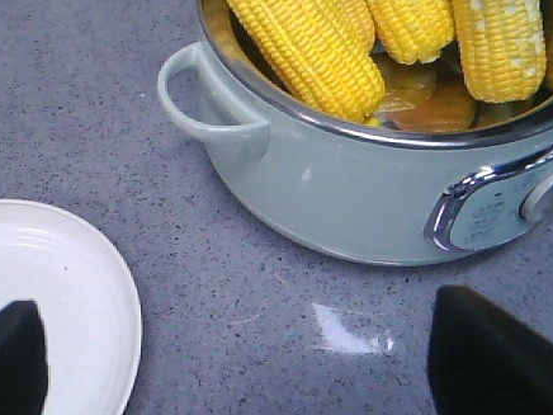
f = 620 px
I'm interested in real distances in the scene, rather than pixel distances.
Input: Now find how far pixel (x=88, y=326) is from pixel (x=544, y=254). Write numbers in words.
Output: twenty-nine centimetres
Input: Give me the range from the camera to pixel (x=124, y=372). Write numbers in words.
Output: thirty-five centimetres
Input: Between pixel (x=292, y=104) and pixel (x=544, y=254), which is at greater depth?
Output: pixel (x=544, y=254)
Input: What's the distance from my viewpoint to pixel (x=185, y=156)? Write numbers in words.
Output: forty-six centimetres
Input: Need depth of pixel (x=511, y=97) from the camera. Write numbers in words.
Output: thirty-six centimetres
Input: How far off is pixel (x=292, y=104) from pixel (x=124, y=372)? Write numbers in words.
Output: seventeen centimetres
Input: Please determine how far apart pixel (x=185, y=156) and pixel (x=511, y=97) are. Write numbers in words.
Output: twenty-two centimetres
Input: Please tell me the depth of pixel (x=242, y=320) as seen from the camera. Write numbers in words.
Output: thirty-nine centimetres
